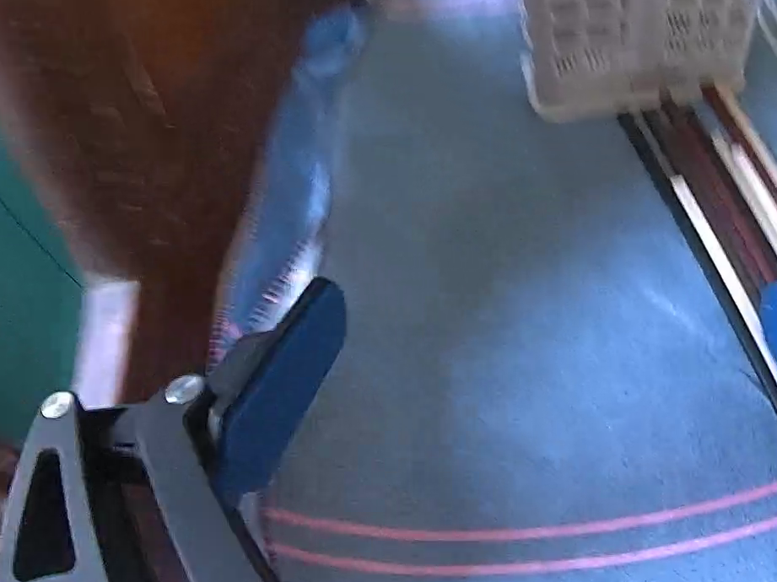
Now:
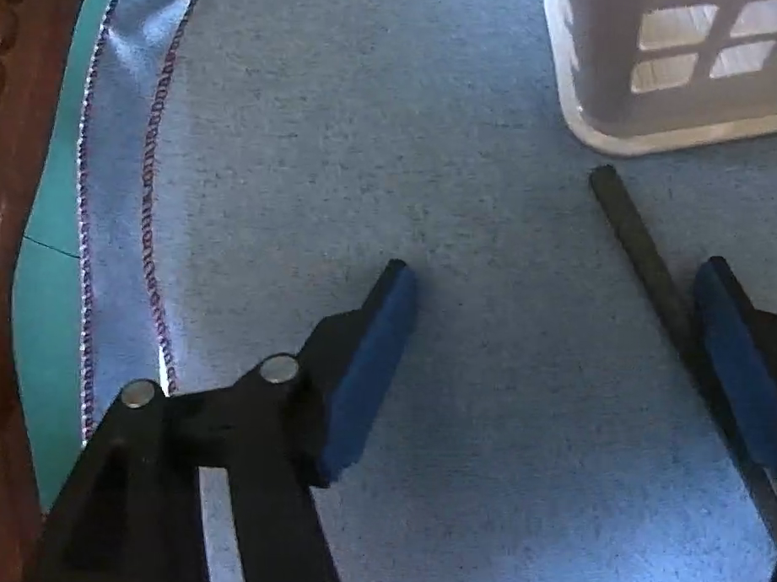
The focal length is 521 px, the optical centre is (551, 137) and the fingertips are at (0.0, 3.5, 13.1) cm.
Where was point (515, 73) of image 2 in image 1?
[509, 92]
